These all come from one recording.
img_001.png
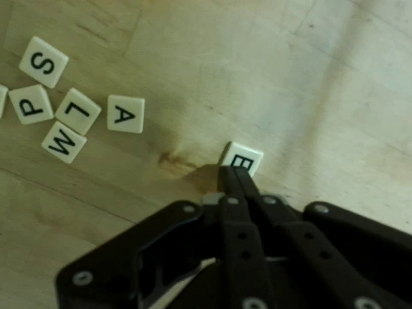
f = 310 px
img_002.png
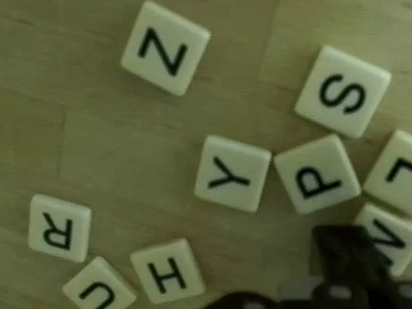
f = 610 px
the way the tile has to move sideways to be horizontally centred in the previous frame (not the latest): right.
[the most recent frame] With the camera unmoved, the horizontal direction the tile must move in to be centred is left.
